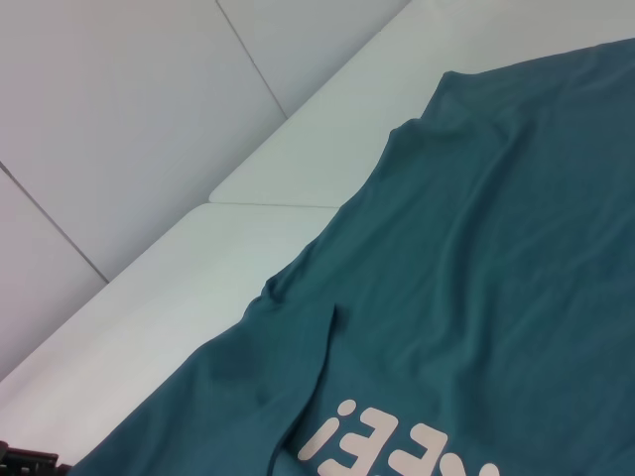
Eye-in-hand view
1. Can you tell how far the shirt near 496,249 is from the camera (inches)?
17.5 inches
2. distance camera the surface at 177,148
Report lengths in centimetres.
90.5 centimetres
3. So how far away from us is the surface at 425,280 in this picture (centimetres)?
46.0 centimetres
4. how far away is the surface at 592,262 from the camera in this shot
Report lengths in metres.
0.388 metres
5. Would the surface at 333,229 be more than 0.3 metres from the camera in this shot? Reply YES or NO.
YES
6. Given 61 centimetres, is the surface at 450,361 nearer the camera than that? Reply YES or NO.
YES
